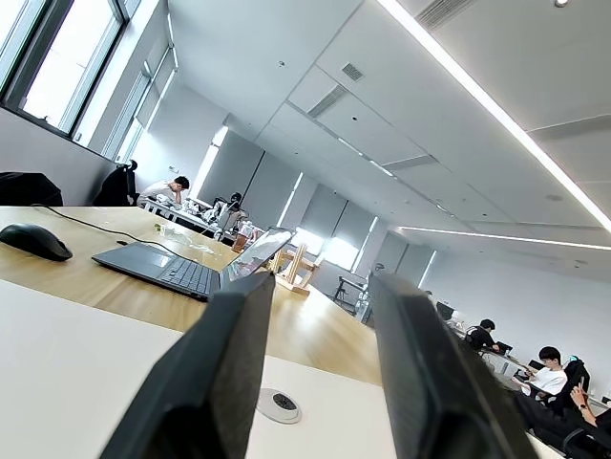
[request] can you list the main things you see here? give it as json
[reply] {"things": ["laptop", "mouse", "cable", "tables", "windows", "people", "ceiling lights", "gripper fingers"]}
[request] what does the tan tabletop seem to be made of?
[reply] it looks like it's made of light wood or a wood-look laminate.
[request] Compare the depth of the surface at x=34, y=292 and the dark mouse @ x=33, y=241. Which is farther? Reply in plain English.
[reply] The dark mouse @ x=33, y=241 is further away.
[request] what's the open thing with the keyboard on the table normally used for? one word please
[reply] computing
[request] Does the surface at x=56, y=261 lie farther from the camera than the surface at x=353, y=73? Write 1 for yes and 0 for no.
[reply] 0
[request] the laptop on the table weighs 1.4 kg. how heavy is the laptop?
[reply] the laptop weighs 1.4 kg.
